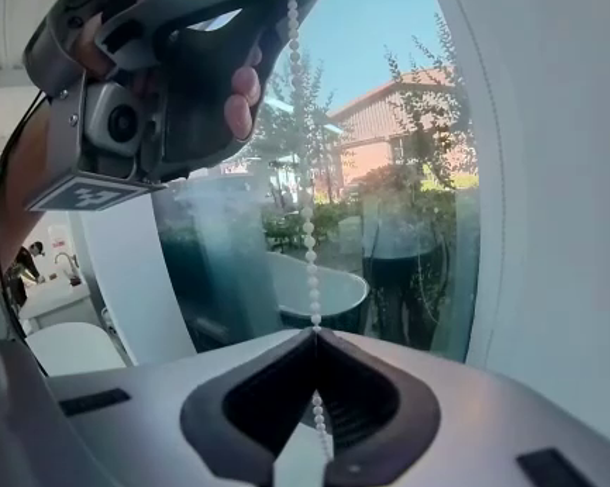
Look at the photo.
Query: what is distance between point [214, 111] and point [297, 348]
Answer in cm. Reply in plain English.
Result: Point [214, 111] and point [297, 348] sit about 12.3 centimetres from each other.
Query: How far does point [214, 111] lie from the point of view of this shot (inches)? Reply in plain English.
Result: The camera is separated from point [214, 111] by 3.7 inches.
